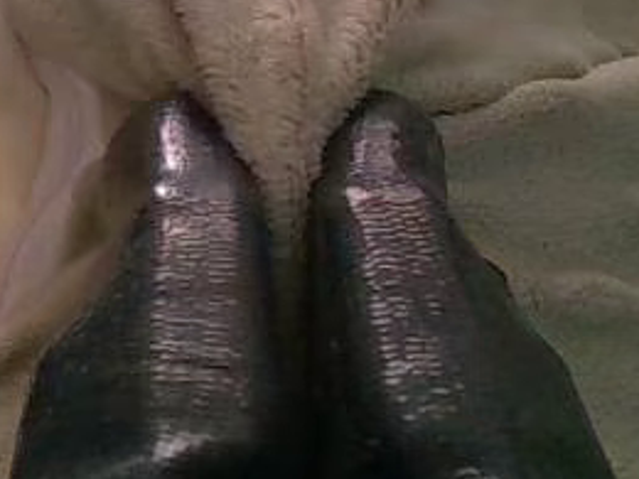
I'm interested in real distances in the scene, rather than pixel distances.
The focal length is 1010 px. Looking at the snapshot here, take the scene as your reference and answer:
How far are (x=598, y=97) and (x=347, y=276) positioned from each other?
61mm

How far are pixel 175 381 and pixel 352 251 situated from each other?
1.7 centimetres

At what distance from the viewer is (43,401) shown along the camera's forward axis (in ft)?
0.207

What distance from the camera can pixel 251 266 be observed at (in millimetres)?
71

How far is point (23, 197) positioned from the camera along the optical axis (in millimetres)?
138

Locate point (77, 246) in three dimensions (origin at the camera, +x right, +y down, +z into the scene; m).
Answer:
(-0.025, 0.001, 0.101)

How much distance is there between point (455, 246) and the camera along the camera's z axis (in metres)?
0.074

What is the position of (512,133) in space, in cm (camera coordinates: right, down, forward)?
(2.2, -1.2, 11.7)

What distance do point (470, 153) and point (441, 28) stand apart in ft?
0.054

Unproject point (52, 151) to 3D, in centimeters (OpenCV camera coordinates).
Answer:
(-3.4, -1.1, 12.5)

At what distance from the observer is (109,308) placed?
0.067m

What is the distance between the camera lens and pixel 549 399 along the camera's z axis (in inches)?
2.59

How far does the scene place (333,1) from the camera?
0.101 m

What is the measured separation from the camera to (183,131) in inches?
3.31

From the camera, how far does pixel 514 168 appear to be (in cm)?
11.6

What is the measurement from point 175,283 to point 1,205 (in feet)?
0.279
